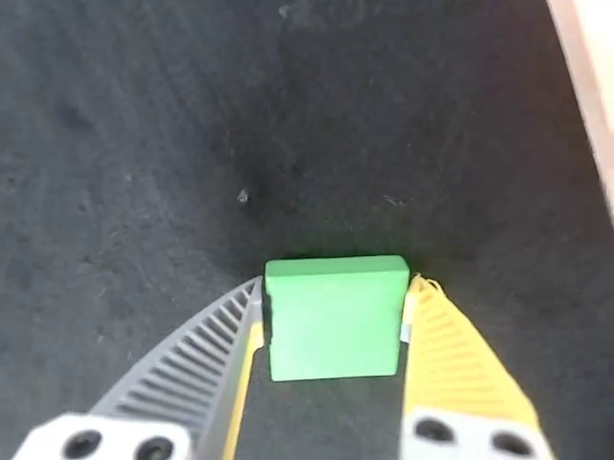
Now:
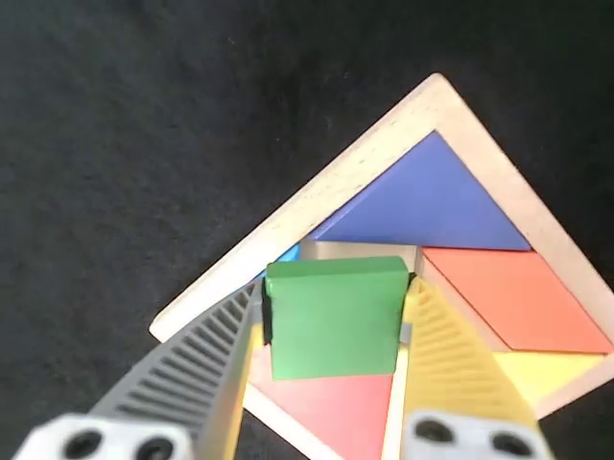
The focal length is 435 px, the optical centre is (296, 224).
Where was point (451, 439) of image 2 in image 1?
on the gripper
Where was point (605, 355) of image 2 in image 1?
out of view
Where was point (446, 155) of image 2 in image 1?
out of view
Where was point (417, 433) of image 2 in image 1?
on the gripper
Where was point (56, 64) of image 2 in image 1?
out of view
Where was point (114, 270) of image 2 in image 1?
out of view
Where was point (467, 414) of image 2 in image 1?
on the gripper
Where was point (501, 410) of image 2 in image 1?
on the gripper
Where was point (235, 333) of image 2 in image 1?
on the gripper
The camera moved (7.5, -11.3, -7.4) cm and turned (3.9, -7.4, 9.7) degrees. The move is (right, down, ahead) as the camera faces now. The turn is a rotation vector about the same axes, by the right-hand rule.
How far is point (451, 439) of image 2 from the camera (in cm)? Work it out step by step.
Same point in image 1: it moves with the camera, so can't triangulate
Depth ≈ 7.2 cm
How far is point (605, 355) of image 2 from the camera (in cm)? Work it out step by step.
Same point in image 1: out of view, so can't triangulate
Depth ≈ 14.5 cm
